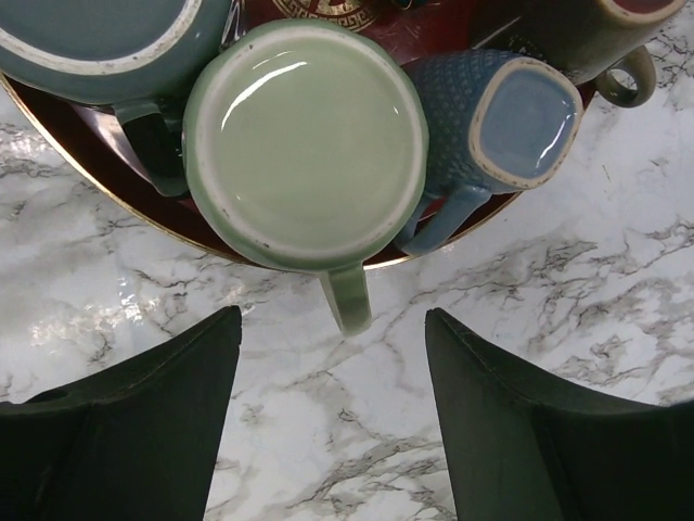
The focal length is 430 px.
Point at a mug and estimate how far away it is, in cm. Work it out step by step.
Location: (307, 135)
Opposite edges: (205, 70), (404, 223)
Size in pixels = √((404 - 205)² + (223 - 70)²) = 251 px
Actual size ≈ 7.7 cm
Depth = focal length × actual size / size in pixels = 430 × 7.7 / 251 = 13.2 cm
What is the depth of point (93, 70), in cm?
12.0
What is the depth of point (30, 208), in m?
0.205
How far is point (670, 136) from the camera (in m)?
0.275
